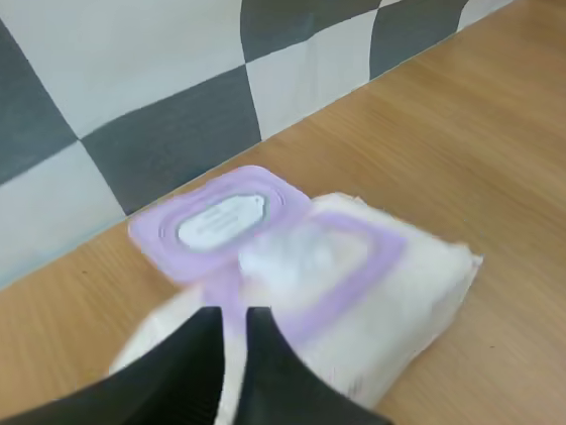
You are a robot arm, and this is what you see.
Is the distance from the camera to the spot at pixel (38, 254) greater than the distance to the pack at pixel (402, 312)? If it isn't there, say 'skip'. Yes.
Find the distance between the spot at pixel (76, 242) and the camera. In cm, please. 35.7 cm.
Distance of the spot at pixel (504, 312) from the lens, in cm? 27.6 cm.
